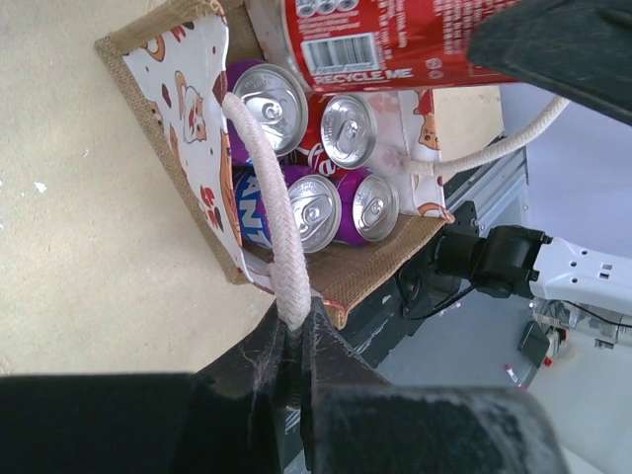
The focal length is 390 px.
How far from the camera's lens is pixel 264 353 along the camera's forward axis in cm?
8.9

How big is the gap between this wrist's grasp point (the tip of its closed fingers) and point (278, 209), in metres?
0.042

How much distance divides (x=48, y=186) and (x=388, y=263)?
9.56 inches

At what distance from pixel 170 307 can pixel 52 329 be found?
0.278ft

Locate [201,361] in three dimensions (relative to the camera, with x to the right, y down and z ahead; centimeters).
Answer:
(-11.1, 11.3, 35.7)

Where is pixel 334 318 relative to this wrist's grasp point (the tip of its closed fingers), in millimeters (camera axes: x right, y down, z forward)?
(17, 24, 95)

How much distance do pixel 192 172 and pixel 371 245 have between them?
147 millimetres

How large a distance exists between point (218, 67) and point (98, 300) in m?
0.214

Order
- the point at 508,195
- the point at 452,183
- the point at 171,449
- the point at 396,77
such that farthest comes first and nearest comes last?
the point at 508,195 → the point at 452,183 → the point at 396,77 → the point at 171,449

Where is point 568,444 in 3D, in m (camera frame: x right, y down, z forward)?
(1.404, 1.160, 2.154)

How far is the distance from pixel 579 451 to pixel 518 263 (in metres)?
2.358

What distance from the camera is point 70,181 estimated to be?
267 mm

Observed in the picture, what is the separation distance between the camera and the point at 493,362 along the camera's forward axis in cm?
76.3

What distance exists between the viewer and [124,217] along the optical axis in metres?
0.294

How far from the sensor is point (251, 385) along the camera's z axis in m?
0.066

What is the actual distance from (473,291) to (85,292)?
1.910 feet

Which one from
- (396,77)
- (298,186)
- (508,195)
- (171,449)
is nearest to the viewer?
(171,449)

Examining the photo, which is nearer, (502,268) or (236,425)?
(236,425)

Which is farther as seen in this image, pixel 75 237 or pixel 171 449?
pixel 75 237

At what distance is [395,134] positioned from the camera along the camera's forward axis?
0.299m

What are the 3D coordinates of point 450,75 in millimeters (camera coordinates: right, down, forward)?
(51, -64, 149)

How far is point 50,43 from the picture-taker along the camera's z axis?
9.77 inches

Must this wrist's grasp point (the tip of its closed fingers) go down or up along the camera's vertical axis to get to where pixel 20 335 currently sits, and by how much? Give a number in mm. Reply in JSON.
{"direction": "down", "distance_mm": 41}

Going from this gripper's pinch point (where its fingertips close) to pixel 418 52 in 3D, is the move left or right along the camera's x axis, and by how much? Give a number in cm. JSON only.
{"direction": "right", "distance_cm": 4.5}

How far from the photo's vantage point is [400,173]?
12.23 inches

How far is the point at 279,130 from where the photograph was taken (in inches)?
9.69

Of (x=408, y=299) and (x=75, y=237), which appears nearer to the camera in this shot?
(x=75, y=237)
